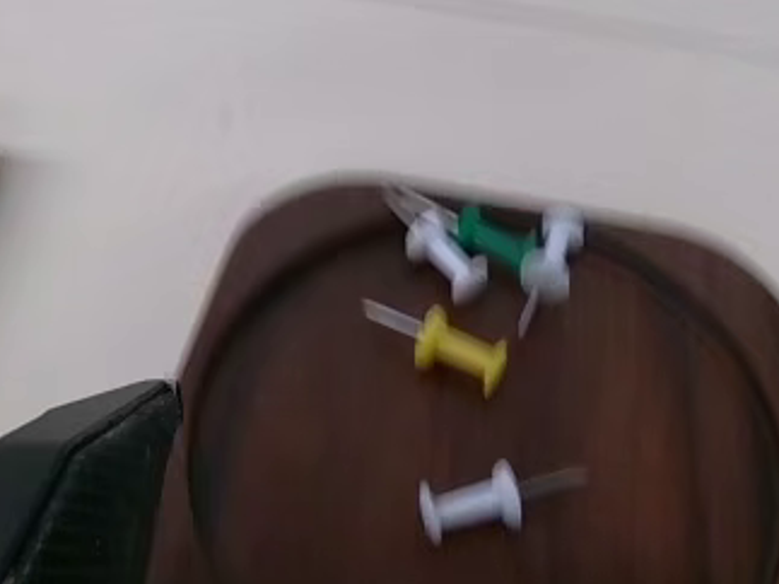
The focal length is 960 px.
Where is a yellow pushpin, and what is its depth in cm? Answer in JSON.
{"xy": [440, 341], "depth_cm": 16.0}
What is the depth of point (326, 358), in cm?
15.8
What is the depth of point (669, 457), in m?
0.150
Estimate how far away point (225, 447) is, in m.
0.147
